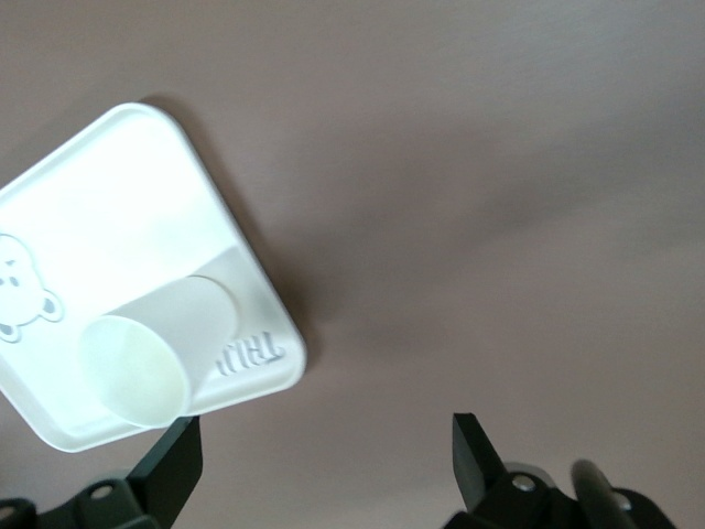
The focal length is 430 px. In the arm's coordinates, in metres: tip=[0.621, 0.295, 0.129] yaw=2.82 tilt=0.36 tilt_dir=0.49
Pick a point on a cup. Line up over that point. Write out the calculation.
Cup: pixel (145, 353)
Going straight down, the gripper lands at: (384, 291)
Error right in the picture ≈ -0.150 m
Error up in the picture ≈ -0.040 m
Picture right, in the arm's axes = (cos(yaw), sin(yaw)) = (cos(2.82), sin(2.82)) = (-0.949, 0.316)
Picture up, in the arm's axes = (-sin(yaw), cos(yaw)) = (-0.316, -0.949)
Move = error right × picture right + error up × picture up = -0.150 × (-0.949, 0.316) + (-0.040) × (-0.316, -0.949) = (0.155, -0.009) m
Goal = tip + move = (0.621, 0.295) + (0.155, -0.009) = (0.776, 0.286) m
Length of the move = √(0.155² + (-0.009)²) = 0.155 m
Already lined up (within 0.02 m)? 0.155 ≥ 0.02, so no
